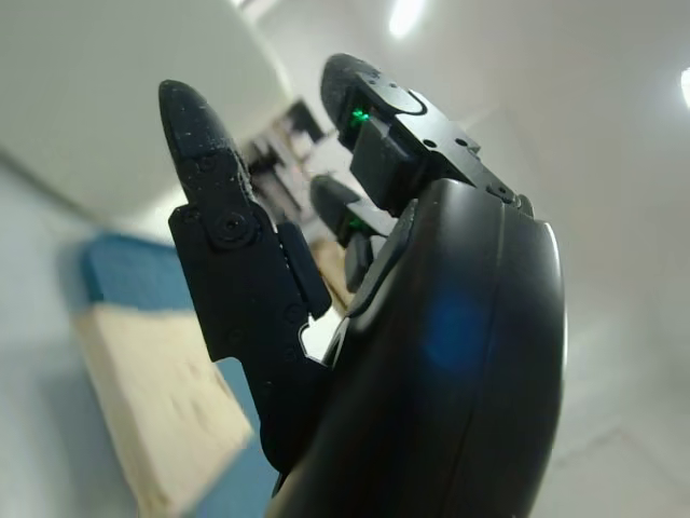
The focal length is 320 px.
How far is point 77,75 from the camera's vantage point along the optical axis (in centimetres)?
17.3

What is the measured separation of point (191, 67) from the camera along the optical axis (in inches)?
7.41

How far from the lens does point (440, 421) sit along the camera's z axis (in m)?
0.051

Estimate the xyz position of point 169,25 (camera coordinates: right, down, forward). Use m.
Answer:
(-0.089, -0.123, 0.173)

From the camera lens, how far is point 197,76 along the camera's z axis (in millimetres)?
192

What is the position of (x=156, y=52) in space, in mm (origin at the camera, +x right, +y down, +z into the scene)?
(-98, -112, 179)

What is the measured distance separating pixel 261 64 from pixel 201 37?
3.5 cm

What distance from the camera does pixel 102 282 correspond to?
204 millimetres

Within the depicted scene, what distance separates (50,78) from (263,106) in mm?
115

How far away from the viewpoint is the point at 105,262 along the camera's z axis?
0.215 metres

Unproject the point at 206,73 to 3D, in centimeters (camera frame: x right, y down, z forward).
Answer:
(-7.6, -10.7, 19.3)

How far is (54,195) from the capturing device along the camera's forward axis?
20.8 cm

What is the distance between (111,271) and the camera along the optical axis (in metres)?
0.217

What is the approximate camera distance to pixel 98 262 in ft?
0.687

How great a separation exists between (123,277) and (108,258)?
1.6 cm
